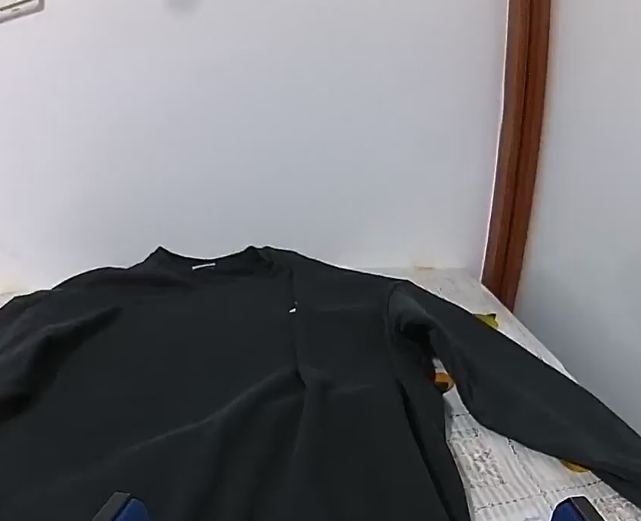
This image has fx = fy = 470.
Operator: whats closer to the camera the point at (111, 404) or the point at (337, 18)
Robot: point at (111, 404)
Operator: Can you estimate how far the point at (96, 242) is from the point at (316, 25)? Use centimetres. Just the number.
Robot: 49
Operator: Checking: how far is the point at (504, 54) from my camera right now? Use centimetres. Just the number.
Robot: 72
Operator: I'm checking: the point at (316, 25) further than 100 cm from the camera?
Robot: No.
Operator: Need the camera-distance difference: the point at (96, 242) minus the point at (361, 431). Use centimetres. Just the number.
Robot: 34
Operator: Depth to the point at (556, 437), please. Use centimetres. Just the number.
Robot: 41
